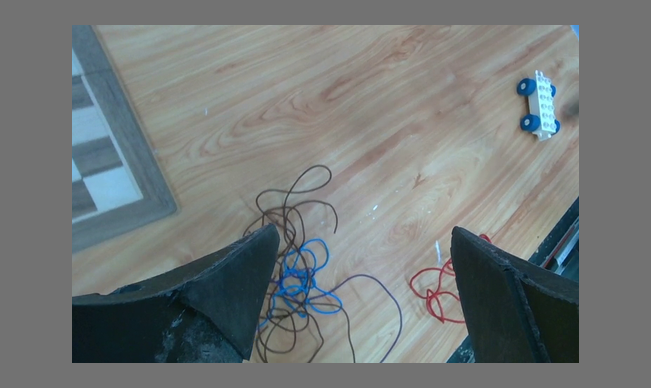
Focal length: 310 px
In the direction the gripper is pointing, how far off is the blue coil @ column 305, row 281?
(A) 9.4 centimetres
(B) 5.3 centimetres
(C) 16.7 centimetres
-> (B)
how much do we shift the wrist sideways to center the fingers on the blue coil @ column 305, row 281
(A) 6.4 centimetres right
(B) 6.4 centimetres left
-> (B)
